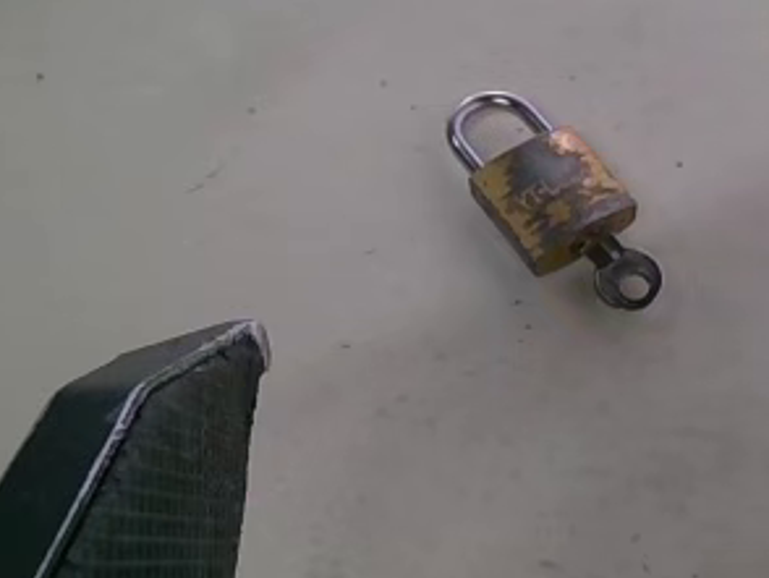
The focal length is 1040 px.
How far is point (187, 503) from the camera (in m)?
0.080
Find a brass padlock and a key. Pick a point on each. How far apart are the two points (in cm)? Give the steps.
Brass padlock: pixel (545, 194), depth ≈ 19.2 cm
Key: pixel (618, 273), depth ≈ 19.3 cm
Difference across the image ≈ 2.0 cm
Depth difference = 19.3 - 19.2 = 0.1 cm
Straight-line distance = sqrt(difference across the image^2 + depth difference^2) = sqrt(2.0^2 + 0.1^2) = 2.0 cm
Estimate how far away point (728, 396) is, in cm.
18.2
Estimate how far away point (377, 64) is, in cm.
22.5
